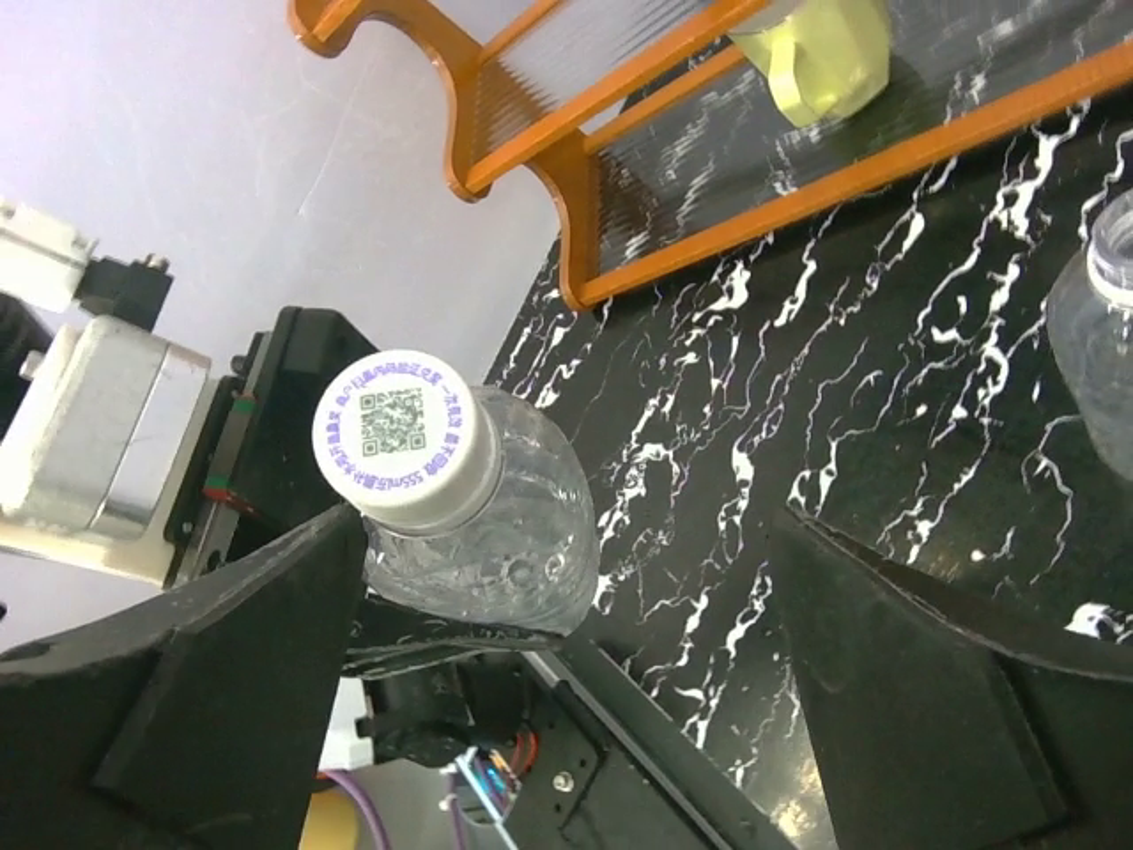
> Must the yellow mug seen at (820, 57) go left or right to be in the horizontal centre of the picture?
Left
> The bottle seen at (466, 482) is the destination. Which way should the yellow mug be pushed: left or right?
Left
> Relative to the white cap seen at (408, 447), which way is the yellow mug in the photo: right or left?
Right
> To drag the bottle across to the yellow mug, does it go up or down in the image?
Up
> To reach the yellow mug, which is stationary, would the bottle move closer to the camera or farther from the camera?
Farther
